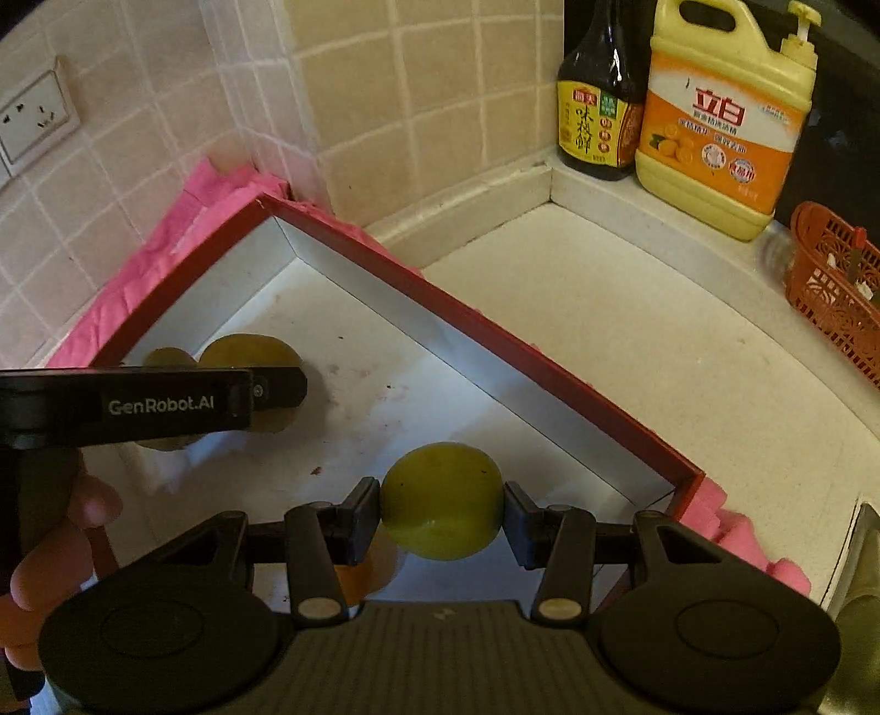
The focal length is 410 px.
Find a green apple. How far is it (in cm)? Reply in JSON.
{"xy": [444, 490], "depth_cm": 12.2}
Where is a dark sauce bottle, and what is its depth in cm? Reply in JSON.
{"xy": [600, 80], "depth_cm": 27.1}
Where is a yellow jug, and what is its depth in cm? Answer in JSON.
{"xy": [729, 103], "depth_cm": 20.5}
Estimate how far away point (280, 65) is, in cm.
19.0
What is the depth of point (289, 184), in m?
0.314
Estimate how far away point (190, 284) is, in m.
0.241
